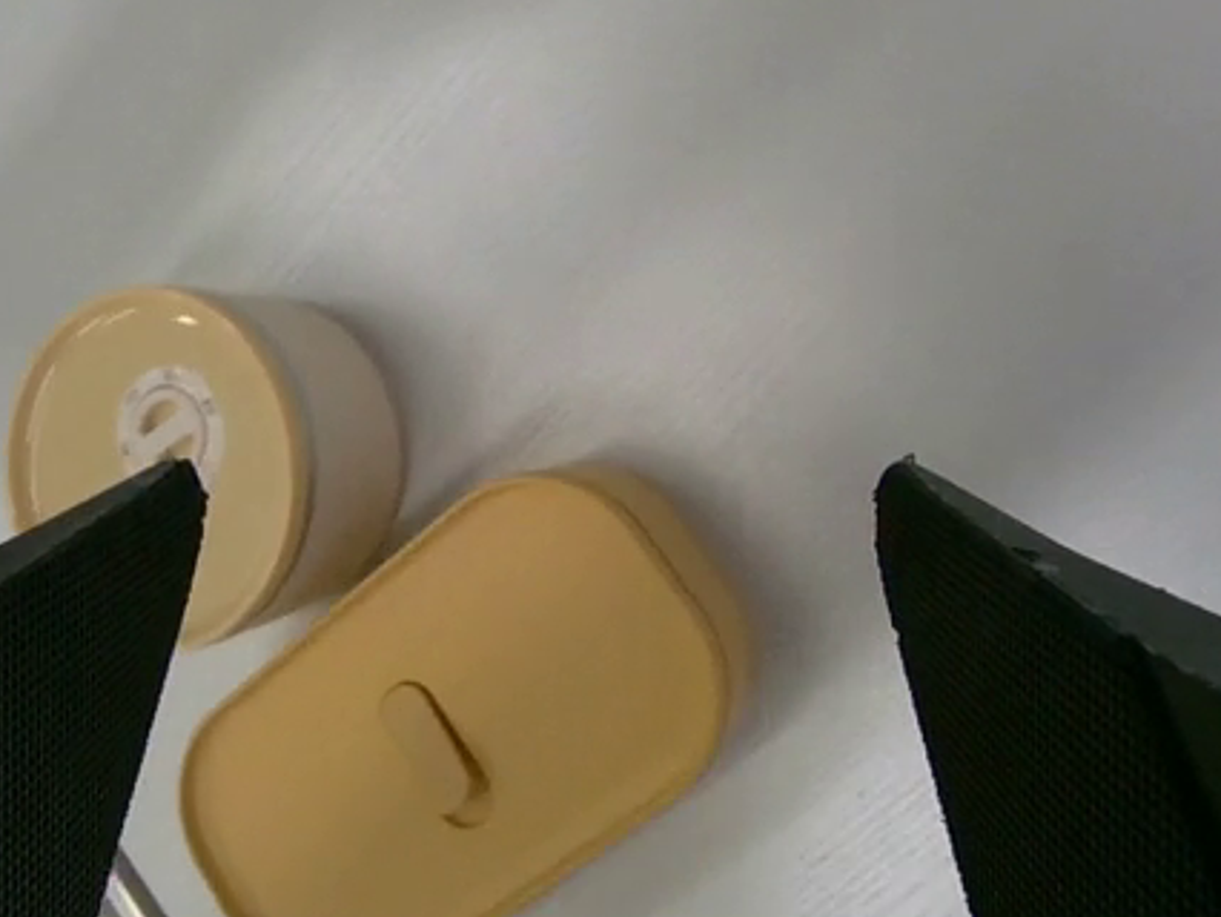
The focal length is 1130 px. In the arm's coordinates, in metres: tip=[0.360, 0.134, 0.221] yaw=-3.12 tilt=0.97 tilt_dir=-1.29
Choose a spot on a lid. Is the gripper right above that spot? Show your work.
Lid: pixel (517, 692)
Spot straight below the gripper: (780, 424)
Offset right in the picture ≈ -0.070 m
Offset up in the picture ≈ -0.077 m
Picture right, in the arm's axes = (cos(yaw), sin(yaw)) = (cos(-3.12), sin(-3.12)) = (-1.000, -0.022)
Picture up, in the arm's axes = (-sin(yaw), cos(yaw)) = (0.022, -1.000)
Move = offset right × picture right + offset up × picture up = -0.070 × (-1.000, -0.022) + (-0.077) × (0.022, -1.000) = (0.068, 0.079) m
New position = tip + move = (0.360, 0.134) + (0.068, 0.079) = (0.428, 0.213) m
Distance to move = √(0.068² + 0.079²) = 0.104 m
Lined up (within 0.02 m)? 0.104 ≥ 0.02, so no
